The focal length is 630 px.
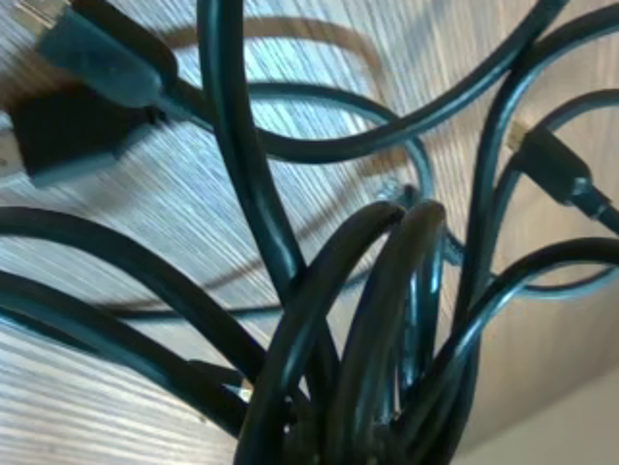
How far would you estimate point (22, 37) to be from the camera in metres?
0.143

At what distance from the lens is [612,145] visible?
31.0cm

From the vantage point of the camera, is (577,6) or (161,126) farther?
(577,6)

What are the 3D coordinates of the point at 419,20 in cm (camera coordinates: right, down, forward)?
(3.4, -6.4, 18.8)

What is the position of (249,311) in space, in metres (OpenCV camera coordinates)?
(-0.026, 0.036, 0.285)

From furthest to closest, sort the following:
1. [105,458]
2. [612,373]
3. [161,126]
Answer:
[612,373] → [105,458] → [161,126]

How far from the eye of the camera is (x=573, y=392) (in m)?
0.889

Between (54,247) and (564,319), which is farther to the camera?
(564,319)

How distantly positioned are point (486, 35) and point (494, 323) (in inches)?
11.84

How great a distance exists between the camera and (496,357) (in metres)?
0.549

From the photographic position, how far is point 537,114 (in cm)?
25.7

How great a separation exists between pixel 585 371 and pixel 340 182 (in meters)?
0.686

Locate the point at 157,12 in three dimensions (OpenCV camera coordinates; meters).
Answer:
(-0.036, -0.053, 0.152)

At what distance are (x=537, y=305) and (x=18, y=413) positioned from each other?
36.3 cm

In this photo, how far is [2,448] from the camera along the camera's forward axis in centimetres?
29.5

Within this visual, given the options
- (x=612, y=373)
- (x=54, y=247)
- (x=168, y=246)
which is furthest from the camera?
(x=612, y=373)

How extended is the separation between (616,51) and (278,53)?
150 millimetres

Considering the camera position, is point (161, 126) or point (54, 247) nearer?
point (161, 126)

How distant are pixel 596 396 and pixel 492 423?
0.201 meters

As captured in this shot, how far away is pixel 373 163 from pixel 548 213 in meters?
0.154

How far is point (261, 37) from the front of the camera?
170 mm

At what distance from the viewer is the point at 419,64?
0.669 ft

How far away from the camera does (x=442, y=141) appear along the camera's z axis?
9.60 inches
